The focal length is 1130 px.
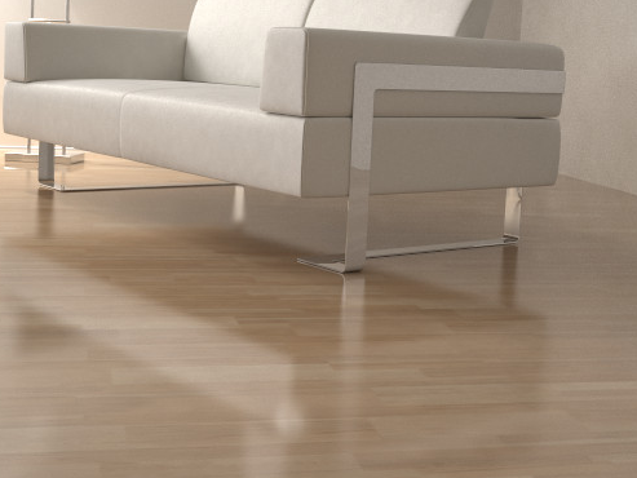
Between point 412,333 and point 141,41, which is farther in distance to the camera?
point 141,41

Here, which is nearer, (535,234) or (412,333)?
(412,333)

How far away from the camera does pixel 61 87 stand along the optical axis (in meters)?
3.60

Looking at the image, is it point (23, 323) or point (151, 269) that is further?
point (151, 269)

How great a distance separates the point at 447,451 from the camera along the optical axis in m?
1.54

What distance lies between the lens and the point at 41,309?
223 cm

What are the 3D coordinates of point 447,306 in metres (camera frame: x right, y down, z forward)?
(0.27, 0.14, 2.41)

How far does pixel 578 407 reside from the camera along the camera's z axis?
1750mm

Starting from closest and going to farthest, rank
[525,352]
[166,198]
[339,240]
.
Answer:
[525,352]
[339,240]
[166,198]

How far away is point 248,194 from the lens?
409 cm

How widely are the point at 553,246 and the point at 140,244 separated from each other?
1.17 meters

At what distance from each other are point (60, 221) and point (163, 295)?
101 cm

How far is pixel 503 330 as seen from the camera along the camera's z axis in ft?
7.30

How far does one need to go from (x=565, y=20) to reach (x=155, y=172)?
2.10 meters

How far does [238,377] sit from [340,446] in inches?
13.3

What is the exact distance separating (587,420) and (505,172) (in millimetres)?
1385

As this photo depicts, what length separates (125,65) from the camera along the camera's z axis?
4.01m

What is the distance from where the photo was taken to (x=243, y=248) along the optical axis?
2.99 m

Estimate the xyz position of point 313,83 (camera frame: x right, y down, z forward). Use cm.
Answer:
(-1, -36, 257)

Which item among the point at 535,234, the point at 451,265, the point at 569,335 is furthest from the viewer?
the point at 535,234

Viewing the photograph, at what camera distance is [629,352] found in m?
2.10

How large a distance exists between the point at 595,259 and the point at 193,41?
1.77 m

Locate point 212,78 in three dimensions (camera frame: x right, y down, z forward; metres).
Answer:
(-0.37, -0.57, 3.99)
